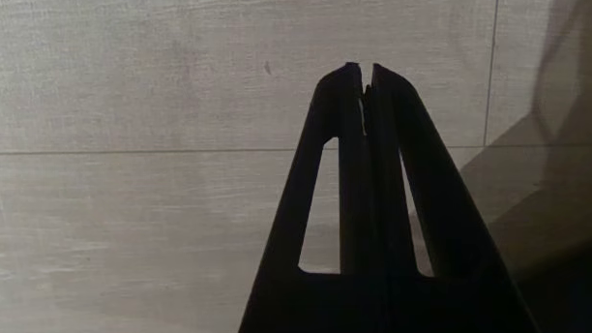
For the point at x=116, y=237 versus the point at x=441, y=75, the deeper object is the point at x=116, y=237.
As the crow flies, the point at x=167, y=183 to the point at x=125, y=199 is 0.04 metres.
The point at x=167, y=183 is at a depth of 0.49 metres.
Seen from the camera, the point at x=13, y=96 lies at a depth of 0.47 metres.
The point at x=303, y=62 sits 0.44 metres from the camera.
